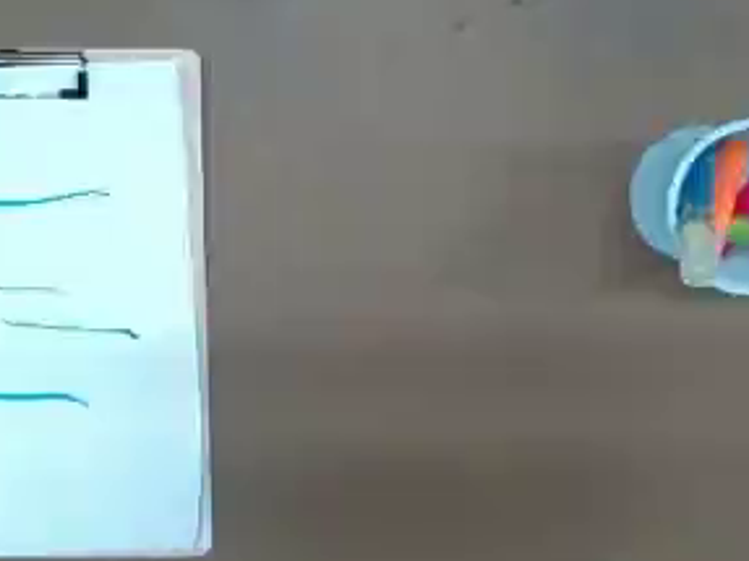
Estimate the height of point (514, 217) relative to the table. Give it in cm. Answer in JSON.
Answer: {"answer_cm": 0.0}
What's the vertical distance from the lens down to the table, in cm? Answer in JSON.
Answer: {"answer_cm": 60.2}
